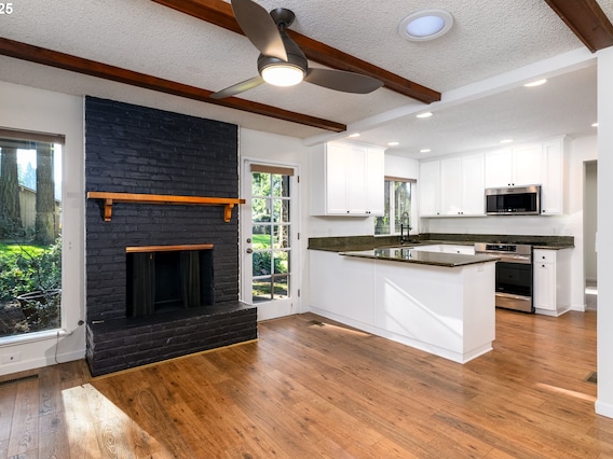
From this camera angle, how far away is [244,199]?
4231 millimetres

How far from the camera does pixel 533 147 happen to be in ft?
16.6

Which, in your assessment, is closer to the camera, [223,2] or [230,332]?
[223,2]

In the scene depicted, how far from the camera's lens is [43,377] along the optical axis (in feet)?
9.84

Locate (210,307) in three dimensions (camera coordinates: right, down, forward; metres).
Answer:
(-1.06, 0.87, 3.89)

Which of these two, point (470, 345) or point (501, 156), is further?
point (501, 156)

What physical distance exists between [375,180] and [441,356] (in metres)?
2.84

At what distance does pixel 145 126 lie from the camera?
3636 millimetres

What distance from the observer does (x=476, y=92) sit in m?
3.06

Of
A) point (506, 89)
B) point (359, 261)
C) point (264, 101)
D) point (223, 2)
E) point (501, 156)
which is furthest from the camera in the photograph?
point (501, 156)

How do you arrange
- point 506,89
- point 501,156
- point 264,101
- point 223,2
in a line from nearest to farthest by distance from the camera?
1. point 223,2
2. point 506,89
3. point 264,101
4. point 501,156

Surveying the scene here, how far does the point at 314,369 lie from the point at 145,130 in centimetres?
289

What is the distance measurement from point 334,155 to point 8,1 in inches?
142

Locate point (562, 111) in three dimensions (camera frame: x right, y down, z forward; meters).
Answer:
(2.73, -1.26, 3.74)

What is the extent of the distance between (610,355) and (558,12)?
2.13 metres

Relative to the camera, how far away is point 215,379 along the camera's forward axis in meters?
2.93

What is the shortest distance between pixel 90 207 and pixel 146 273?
850 millimetres

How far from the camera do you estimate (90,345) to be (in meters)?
3.18

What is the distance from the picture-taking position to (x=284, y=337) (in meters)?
3.97

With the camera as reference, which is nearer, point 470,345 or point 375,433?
point 375,433

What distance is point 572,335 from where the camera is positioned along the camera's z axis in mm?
3919

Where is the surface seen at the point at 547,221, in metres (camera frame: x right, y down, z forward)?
(3.61, -0.12, 5.25)

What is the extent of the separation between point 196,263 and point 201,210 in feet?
2.01
